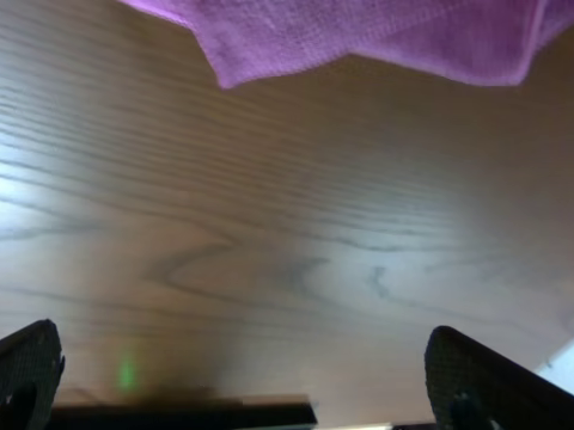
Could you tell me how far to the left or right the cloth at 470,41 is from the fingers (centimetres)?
Right: 11.8 cm
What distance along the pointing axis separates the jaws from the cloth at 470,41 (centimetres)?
14.6 cm
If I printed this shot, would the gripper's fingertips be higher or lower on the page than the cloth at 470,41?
Lower
